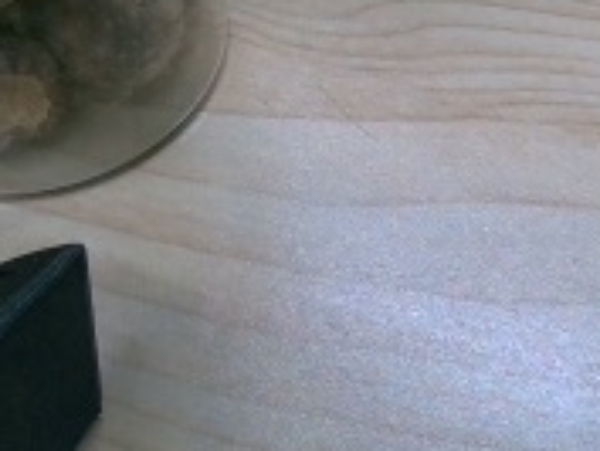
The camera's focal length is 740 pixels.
| the point at (594, 283) distance from lens | 10.6cm |
| relative depth the point at (547, 79) wrt the point at (184, 327) | 2.0cm |
| distance camera to the point at (452, 93) | 12.5cm |
| the point at (1, 242) z-depth | 11.3cm |
| the point at (242, 222) depth (from camera) | 11.3cm |
